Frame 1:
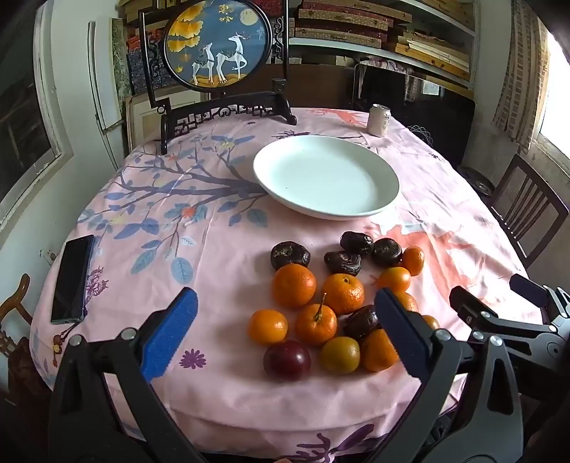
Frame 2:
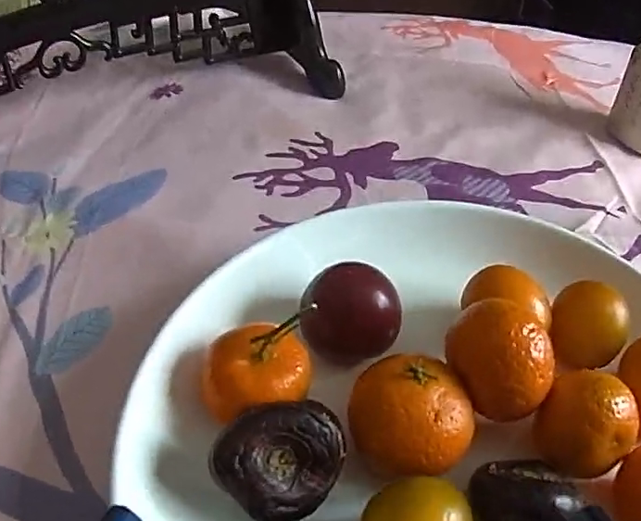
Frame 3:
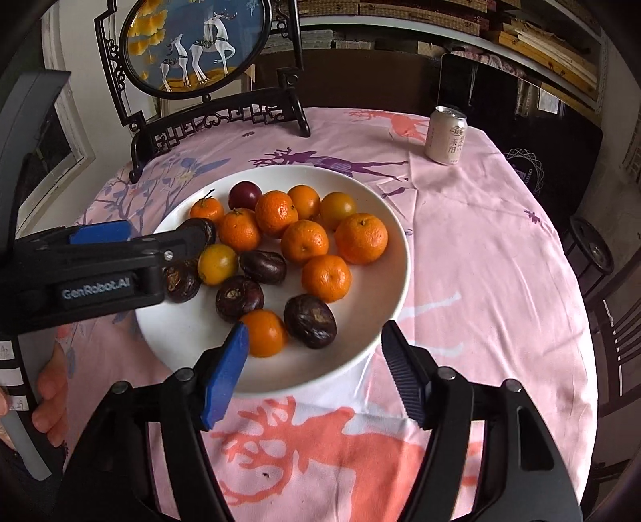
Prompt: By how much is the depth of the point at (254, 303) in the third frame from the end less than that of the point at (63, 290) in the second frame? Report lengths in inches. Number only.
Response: 1.7

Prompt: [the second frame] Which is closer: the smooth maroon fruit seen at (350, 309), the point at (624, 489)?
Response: point at (624, 489)

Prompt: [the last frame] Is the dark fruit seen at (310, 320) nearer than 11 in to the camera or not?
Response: yes

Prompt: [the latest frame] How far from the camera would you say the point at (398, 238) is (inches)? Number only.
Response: 8.2

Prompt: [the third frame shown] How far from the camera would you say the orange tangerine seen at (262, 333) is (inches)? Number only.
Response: 6.2

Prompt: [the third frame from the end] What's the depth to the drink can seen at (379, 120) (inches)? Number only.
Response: 20.9

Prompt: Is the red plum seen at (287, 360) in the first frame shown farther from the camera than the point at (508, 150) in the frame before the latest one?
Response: no

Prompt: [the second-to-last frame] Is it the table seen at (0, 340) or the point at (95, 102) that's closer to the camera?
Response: table seen at (0, 340)

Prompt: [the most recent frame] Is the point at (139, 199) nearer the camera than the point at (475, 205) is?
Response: no

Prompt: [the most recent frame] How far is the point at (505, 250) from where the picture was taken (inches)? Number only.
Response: 8.8

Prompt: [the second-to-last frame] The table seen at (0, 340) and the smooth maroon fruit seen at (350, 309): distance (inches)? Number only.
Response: 6.7

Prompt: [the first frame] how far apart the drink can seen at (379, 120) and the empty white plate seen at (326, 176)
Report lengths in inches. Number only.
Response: 12.7

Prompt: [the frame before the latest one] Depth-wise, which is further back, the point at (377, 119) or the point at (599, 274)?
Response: point at (377, 119)

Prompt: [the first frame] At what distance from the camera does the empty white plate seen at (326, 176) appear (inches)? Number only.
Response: 15.1

